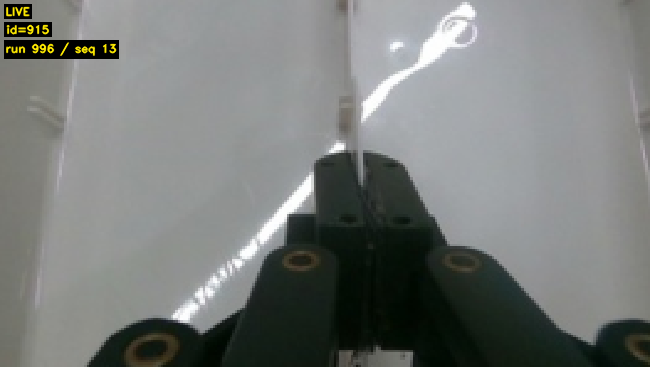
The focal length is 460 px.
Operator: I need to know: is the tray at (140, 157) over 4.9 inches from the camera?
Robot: yep
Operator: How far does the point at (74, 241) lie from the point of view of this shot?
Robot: 6.2 inches
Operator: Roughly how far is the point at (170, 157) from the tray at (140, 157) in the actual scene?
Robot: 0.4 inches
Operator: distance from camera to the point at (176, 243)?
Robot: 6.2 inches
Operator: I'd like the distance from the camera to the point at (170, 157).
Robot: 6.4 inches
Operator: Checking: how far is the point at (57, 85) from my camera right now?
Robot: 6.5 inches
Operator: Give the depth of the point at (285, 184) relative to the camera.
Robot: 6.3 inches
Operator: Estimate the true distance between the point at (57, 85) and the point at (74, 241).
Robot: 2.2 inches
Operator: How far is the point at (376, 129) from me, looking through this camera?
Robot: 6.4 inches
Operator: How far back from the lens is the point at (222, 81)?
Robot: 6.7 inches
